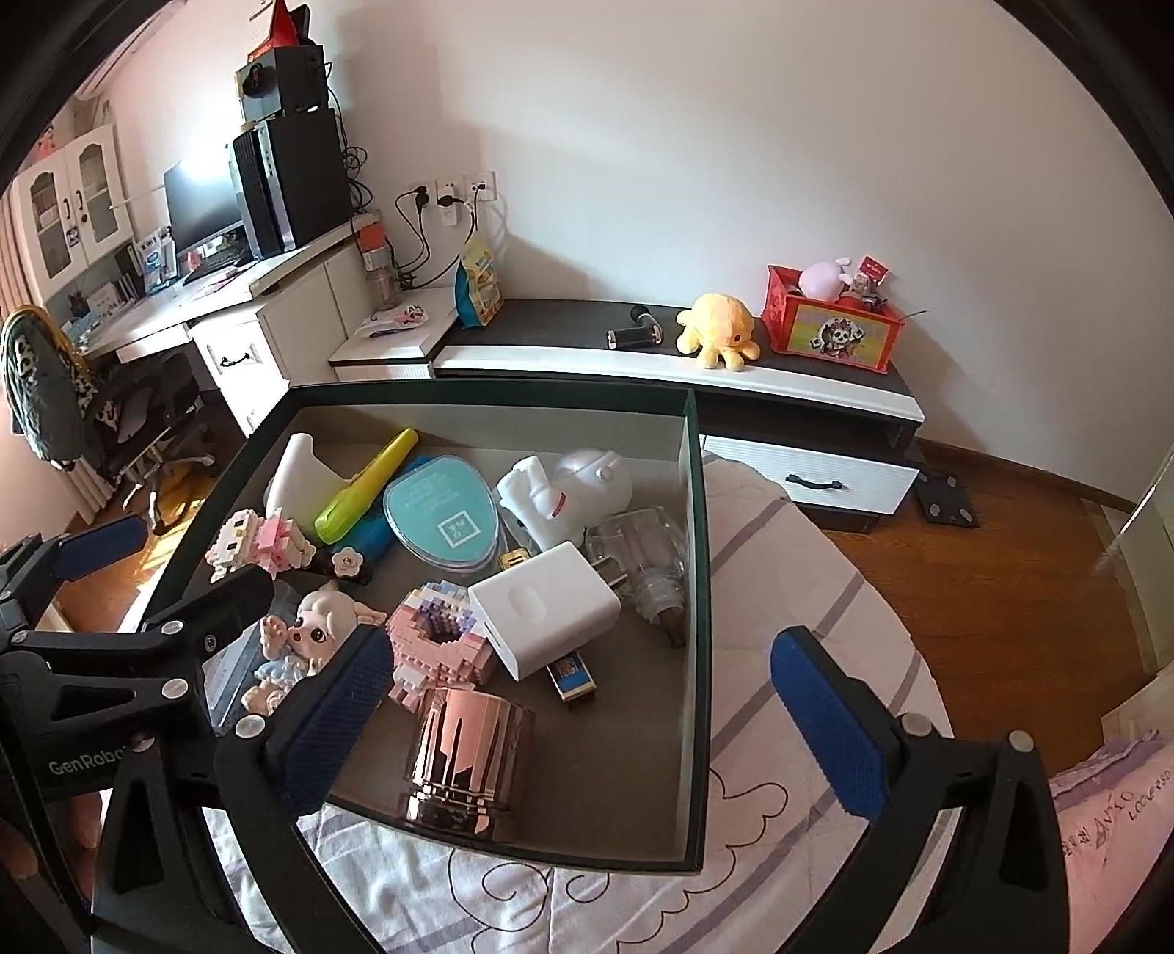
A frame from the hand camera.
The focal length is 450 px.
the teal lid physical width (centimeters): 4.8
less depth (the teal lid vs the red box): teal lid
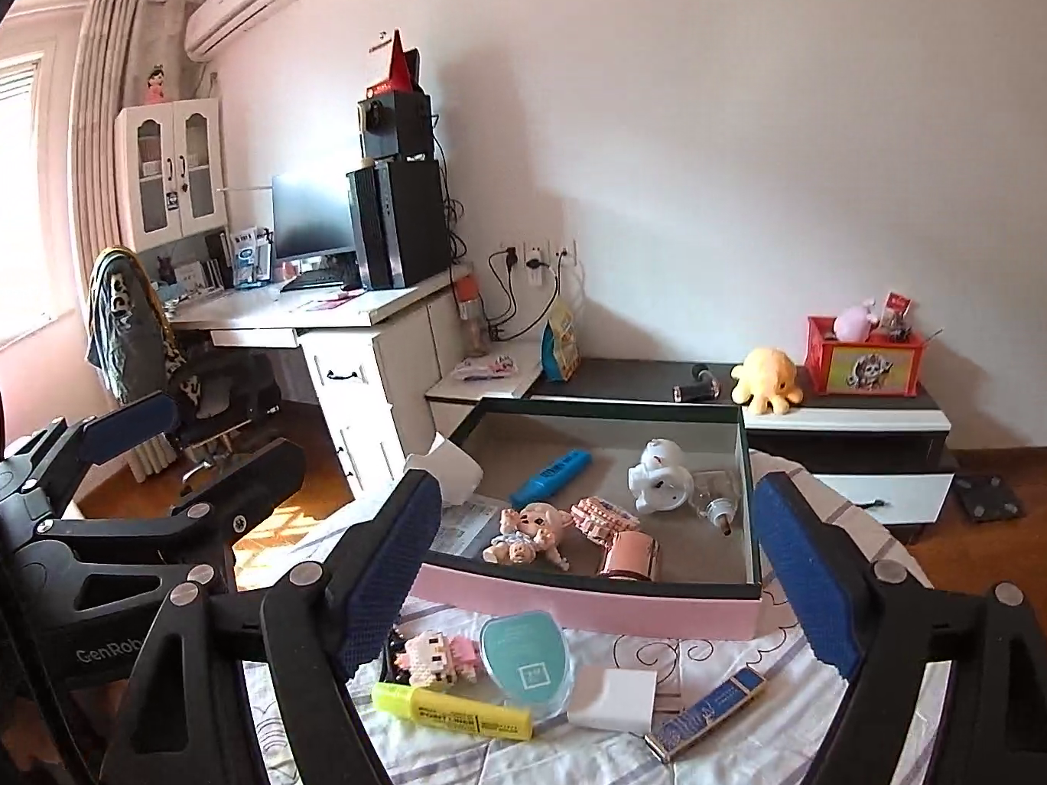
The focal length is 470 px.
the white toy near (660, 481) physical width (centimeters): 4.8
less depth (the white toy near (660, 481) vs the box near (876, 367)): white toy
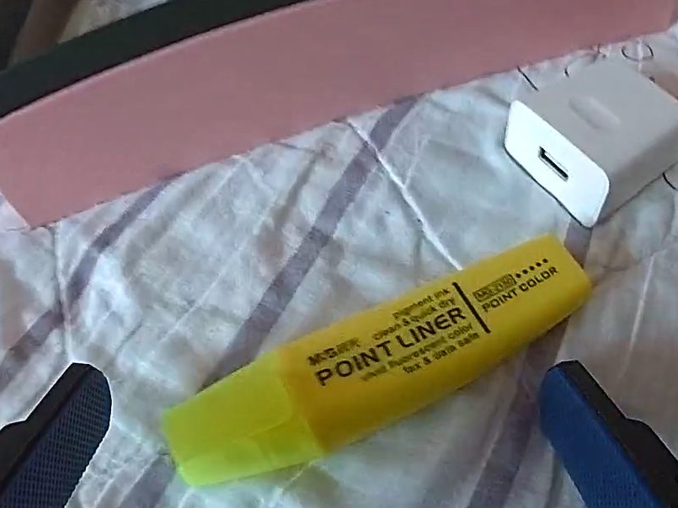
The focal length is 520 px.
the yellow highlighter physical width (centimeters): 2.4
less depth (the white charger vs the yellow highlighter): yellow highlighter
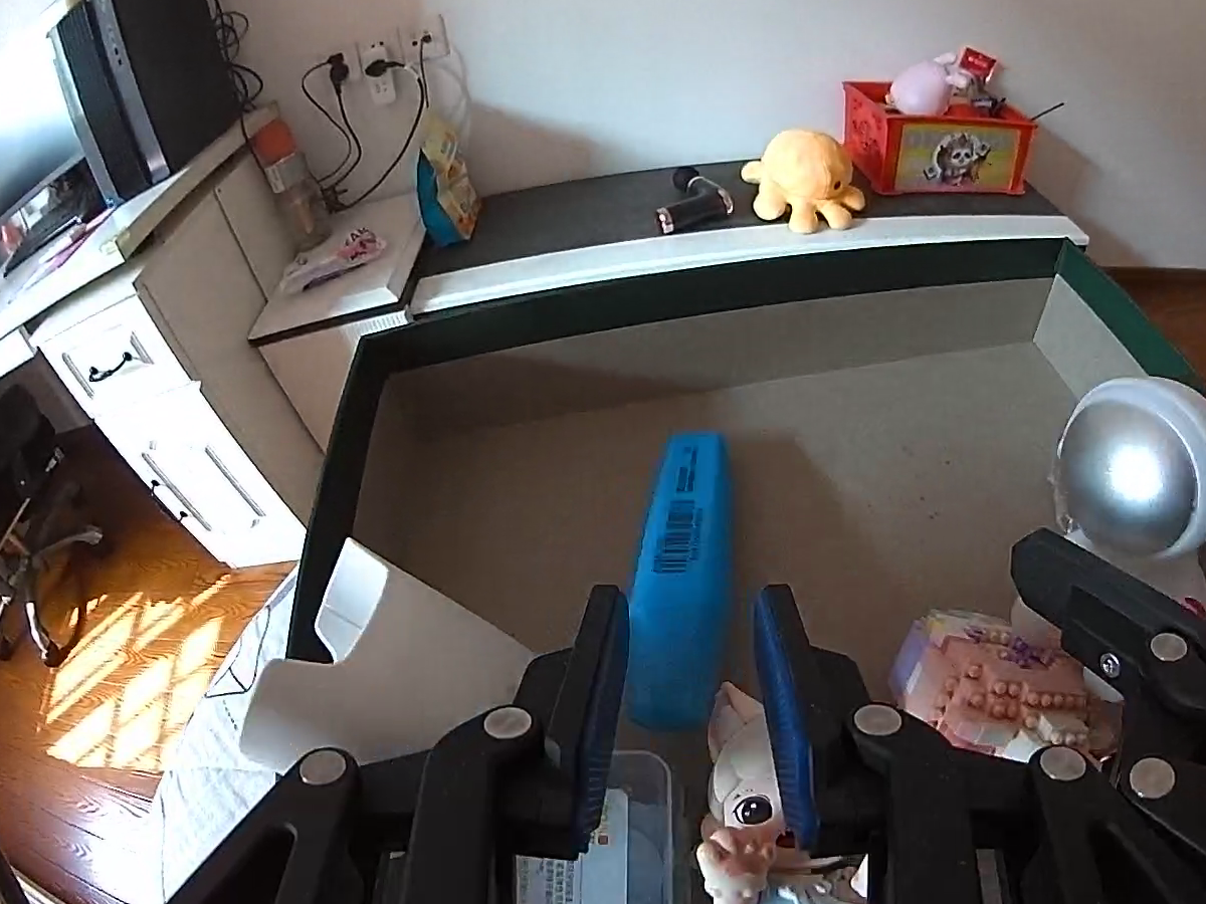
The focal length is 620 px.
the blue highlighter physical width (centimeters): 2.6
